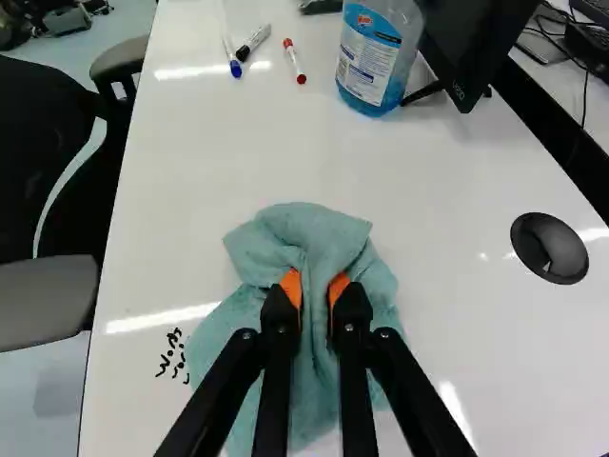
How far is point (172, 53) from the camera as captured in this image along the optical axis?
422 mm

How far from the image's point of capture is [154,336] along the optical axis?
8.55 inches

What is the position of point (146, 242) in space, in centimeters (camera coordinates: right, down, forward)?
(-19.2, 0.5, 25.9)

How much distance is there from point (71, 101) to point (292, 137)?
56.9 cm

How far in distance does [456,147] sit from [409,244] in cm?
17.9

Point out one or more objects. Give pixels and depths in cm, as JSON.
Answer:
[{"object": "tabletop", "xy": [209, 151], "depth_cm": 31.8}, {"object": "red marker", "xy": [294, 61], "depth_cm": 39.0}, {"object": "black round desk insert", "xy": [549, 248], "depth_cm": 25.6}, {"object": "spray bottle", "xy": [374, 61], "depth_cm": 28.6}, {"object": "blue marker", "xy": [231, 57], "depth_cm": 39.7}, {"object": "towel", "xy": [278, 240], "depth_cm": 20.3}]

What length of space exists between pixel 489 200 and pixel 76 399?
1.416 metres

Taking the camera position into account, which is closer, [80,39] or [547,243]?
[547,243]

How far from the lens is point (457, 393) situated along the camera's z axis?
0.198 m

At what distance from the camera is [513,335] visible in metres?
0.218

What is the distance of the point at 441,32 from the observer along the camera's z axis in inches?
12.07

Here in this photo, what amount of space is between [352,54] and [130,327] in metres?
0.414

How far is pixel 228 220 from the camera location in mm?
272

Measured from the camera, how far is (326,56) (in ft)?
1.370

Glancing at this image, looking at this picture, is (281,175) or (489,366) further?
(281,175)

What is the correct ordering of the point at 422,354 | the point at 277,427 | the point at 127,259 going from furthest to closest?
the point at 127,259 > the point at 422,354 > the point at 277,427

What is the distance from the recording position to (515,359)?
0.209 metres

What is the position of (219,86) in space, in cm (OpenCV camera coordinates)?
(-15.9, -25.6, 38.1)
